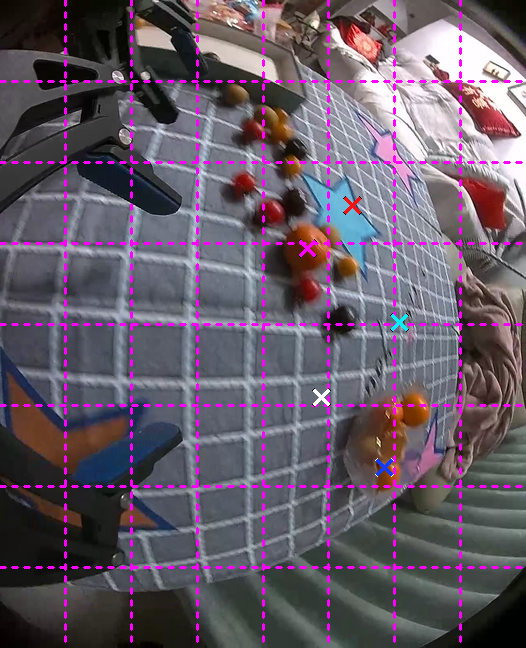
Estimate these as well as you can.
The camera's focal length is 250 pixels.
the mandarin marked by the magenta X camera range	17 cm
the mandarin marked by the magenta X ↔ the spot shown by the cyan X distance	19 cm
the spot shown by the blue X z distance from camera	17 cm
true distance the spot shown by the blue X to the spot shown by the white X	10 cm
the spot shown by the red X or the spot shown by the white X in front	The spot shown by the white X
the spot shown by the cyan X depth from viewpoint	27 cm
